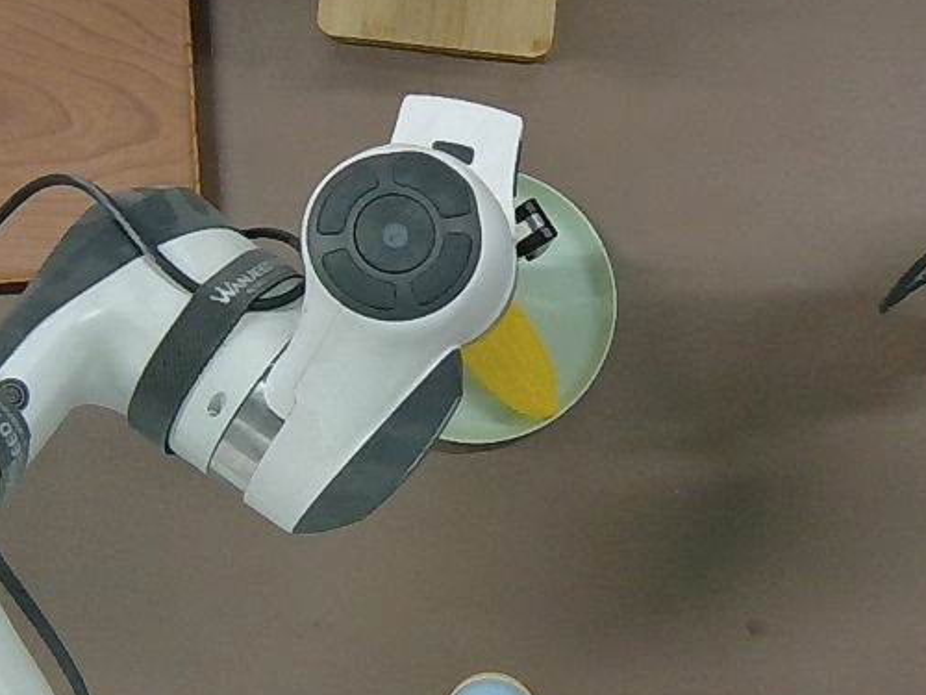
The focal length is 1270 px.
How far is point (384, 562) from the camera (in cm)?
84.1
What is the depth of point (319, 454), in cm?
52.5
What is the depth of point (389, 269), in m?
0.495
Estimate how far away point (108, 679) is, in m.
0.836
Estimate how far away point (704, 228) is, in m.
0.858
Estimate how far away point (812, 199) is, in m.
0.859
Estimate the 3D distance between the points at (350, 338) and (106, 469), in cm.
40.9
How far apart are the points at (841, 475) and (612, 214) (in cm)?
23.3
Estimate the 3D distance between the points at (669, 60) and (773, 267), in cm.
16.0
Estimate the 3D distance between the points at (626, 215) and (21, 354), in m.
0.458
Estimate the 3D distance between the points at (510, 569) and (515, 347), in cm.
15.1
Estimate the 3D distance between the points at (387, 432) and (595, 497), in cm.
33.0
